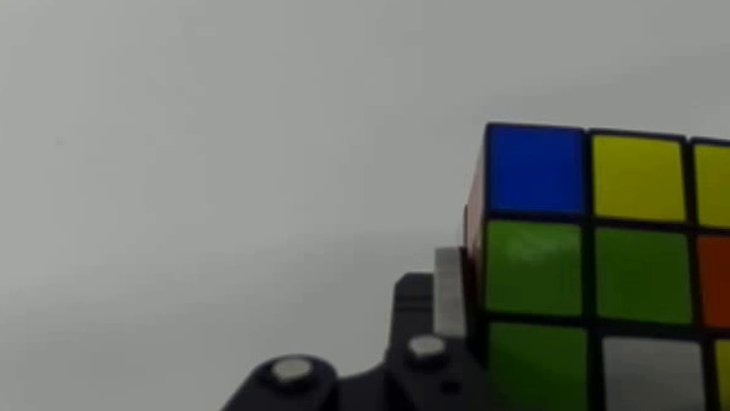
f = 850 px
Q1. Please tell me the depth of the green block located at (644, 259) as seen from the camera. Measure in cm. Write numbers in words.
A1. Fifteen centimetres

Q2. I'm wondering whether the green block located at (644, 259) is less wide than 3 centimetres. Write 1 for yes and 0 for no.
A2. 1

